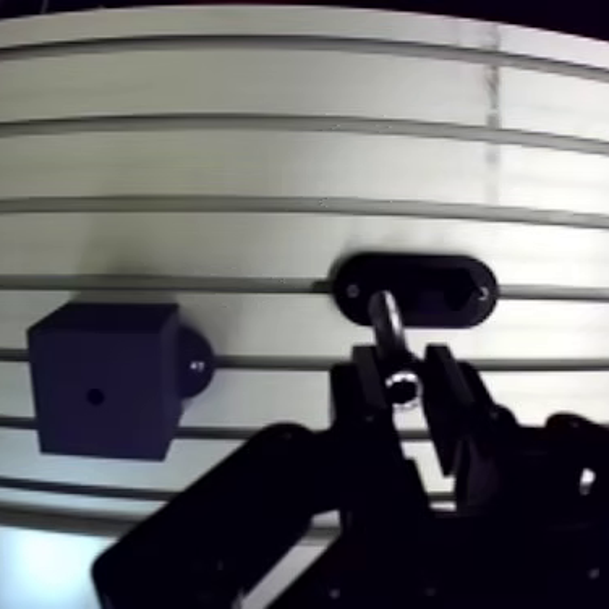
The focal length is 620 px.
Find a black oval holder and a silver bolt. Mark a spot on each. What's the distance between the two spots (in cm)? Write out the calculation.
Black oval holder: at (417, 289), depth ≈ 36.9 cm
Silver bolt: at (389, 331), depth ≈ 19.0 cm
Difference in the image plane ≈ 5.0 cm
Depth difference = 36.9 - 19.0 = 17.9 cm
Straight-line distance = sqrt(difference in the image plane^2 + depth difference^2) = sqrt(5.0^2 + 17.9^2) = 18.6 cm
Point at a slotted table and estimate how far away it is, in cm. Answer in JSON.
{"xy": [256, 164], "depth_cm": 36.6}
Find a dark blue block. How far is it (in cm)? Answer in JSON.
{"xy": [101, 381], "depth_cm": 32.2}
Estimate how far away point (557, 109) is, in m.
0.359
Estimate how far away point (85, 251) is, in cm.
37.5
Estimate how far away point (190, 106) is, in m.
0.356
